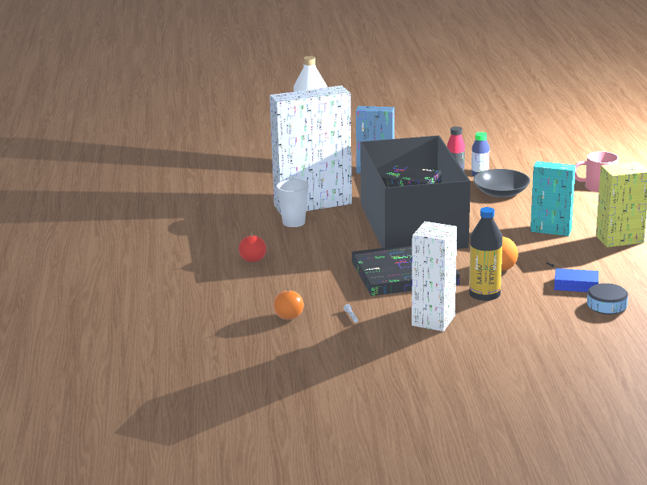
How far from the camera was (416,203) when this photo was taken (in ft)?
10.29

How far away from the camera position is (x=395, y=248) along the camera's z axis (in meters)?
3.15

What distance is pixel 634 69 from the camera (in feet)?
14.34

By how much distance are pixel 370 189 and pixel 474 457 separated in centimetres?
102.1

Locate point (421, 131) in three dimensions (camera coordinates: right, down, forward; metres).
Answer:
(0.281, -0.318, 3.907)

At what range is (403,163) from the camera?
3415 millimetres

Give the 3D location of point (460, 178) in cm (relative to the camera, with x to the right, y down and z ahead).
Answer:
(32.2, -15.1, 320.8)

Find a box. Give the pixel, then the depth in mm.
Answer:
(433, 276), 2801 mm

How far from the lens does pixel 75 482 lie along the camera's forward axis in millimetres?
2388

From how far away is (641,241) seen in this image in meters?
3.21

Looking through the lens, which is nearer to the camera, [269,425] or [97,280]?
[269,425]

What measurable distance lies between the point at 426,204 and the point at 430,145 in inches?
12.11

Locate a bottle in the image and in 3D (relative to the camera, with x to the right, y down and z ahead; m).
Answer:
(485, 258), at (0.347, 0.034, 2.924)

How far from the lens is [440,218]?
3.16 metres

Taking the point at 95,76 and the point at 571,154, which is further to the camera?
the point at 95,76

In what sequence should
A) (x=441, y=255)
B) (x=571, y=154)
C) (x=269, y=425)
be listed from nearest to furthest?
(x=269, y=425), (x=441, y=255), (x=571, y=154)

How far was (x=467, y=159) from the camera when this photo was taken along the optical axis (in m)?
3.71

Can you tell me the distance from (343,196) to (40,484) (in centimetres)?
129.8

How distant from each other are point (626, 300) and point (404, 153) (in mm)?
751
